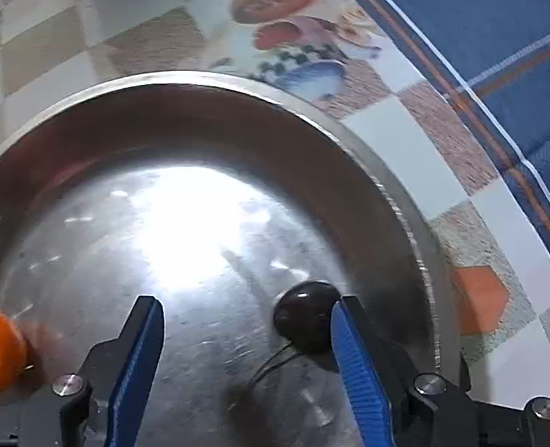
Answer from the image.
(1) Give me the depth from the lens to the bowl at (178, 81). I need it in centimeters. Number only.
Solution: 16.5
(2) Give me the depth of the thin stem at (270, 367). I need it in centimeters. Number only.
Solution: 15.7
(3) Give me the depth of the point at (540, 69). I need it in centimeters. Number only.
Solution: 18.6
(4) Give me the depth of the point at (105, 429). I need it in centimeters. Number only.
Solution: 6.5
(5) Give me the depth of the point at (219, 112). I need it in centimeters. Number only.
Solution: 16.9
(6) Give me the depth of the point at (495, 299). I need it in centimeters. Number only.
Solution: 15.3
